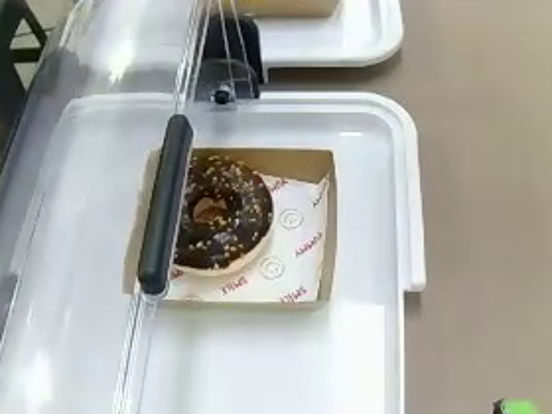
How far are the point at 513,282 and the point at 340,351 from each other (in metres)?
0.141

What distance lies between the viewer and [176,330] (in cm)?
48.6

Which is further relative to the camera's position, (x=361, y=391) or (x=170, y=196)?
(x=361, y=391)

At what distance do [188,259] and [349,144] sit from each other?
6.43 inches

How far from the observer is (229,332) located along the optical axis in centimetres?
48.2

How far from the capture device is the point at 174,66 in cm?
39.6

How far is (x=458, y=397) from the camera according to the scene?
1.496ft

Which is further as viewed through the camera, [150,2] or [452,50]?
[452,50]

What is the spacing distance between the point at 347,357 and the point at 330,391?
0.087 feet

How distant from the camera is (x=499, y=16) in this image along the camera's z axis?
0.667 m

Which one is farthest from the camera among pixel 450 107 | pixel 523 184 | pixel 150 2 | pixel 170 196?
pixel 450 107

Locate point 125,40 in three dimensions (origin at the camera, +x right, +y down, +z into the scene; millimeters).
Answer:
(-91, -102, 423)

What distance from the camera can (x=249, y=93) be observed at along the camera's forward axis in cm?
56.9

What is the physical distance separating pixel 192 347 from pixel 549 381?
247 mm

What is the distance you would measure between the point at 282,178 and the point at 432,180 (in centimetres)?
11.9

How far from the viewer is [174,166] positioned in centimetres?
32.9

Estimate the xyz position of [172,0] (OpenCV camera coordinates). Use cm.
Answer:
(-6.4, -13.0, 43.4)

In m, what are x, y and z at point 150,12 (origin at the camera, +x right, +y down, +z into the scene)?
(-0.078, -0.122, 0.433)

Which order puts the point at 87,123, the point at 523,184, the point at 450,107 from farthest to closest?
the point at 450,107
the point at 523,184
the point at 87,123

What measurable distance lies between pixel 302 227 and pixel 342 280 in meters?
0.052

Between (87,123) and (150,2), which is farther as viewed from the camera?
(150,2)

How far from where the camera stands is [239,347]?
475 mm

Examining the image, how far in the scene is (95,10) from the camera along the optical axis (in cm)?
45.9
